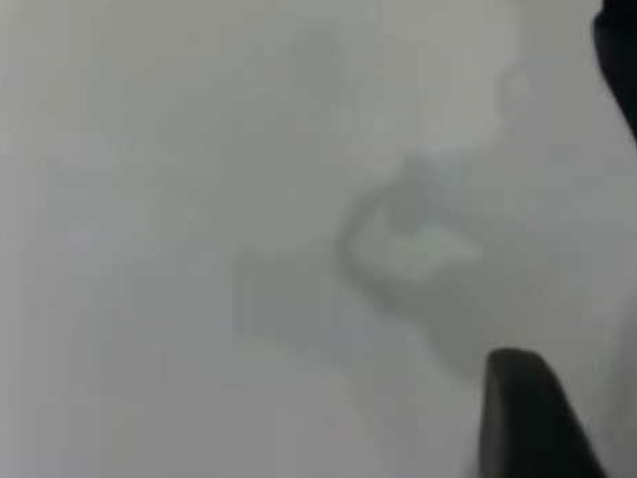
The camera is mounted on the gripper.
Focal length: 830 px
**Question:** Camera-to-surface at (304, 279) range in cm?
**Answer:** about 28.4 centimetres

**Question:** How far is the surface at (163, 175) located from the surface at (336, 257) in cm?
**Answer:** about 7.8 centimetres

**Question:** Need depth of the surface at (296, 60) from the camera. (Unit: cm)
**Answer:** about 32.4 centimetres

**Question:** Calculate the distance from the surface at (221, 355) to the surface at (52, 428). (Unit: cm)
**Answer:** about 6.4 centimetres

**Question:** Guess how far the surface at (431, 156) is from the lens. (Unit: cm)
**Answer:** about 29.5 centimetres

